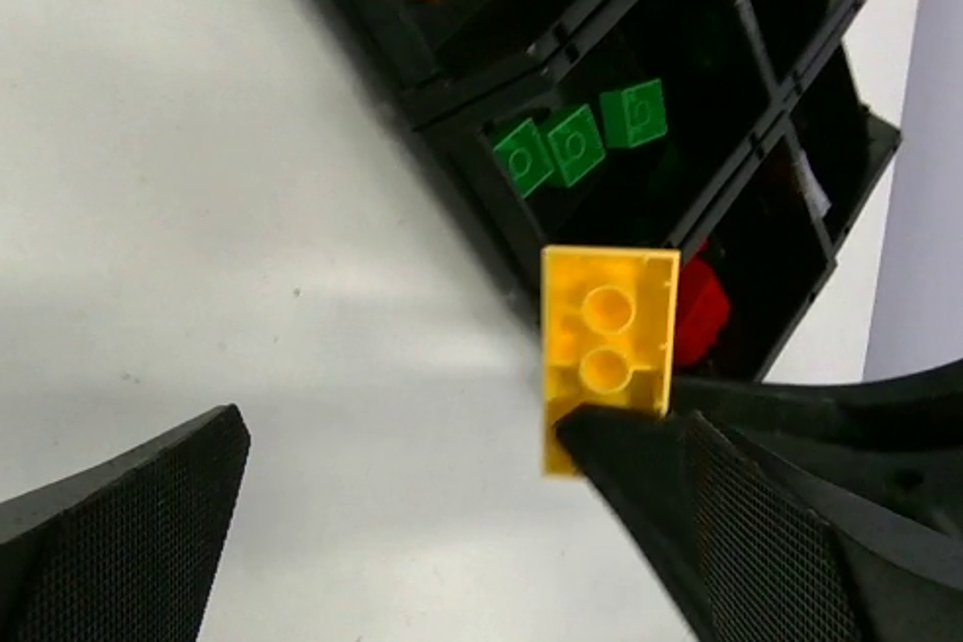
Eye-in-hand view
Operator: Does the yellow brick at (607, 298) fail to be nearer the camera than the green lego at (635, 112)?
Robot: no
Operator: If you moved straight from the lens to each object at the same pace, which trip, to the yellow brick at (607, 298) or the green lego at (635, 112), would be quicker?
Robot: the yellow brick
